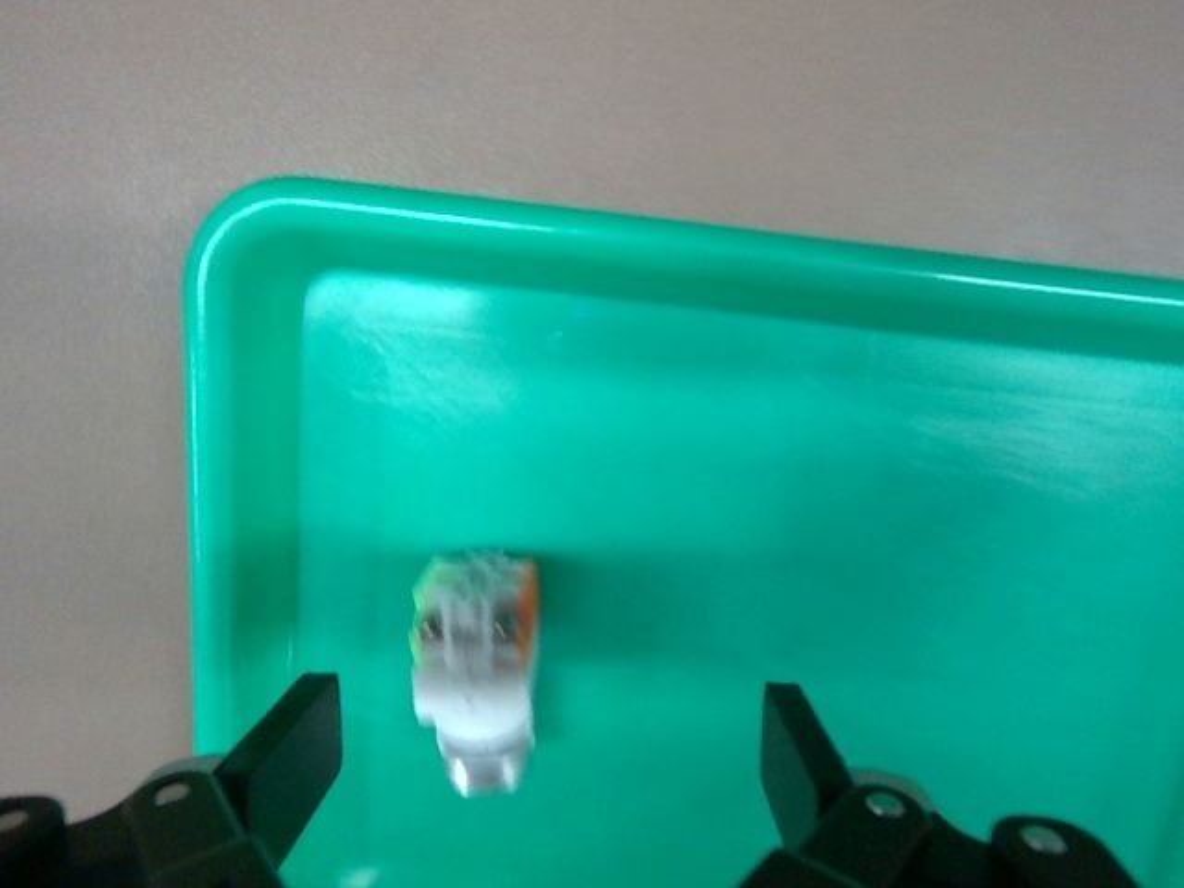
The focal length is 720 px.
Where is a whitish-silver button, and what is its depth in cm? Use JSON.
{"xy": [478, 668], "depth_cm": 18.5}
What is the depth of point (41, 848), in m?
0.095
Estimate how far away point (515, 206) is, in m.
0.171
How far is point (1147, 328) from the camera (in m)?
0.184
